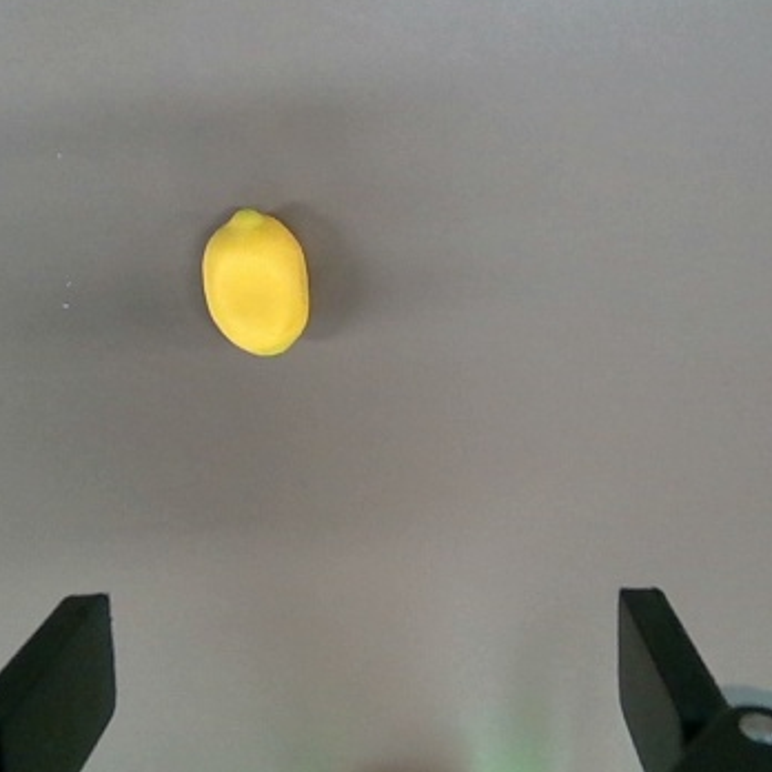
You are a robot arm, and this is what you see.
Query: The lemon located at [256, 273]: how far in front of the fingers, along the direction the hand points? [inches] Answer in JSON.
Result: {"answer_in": 13.6}
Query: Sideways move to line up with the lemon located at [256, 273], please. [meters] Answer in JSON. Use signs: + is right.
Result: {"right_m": -0.083}
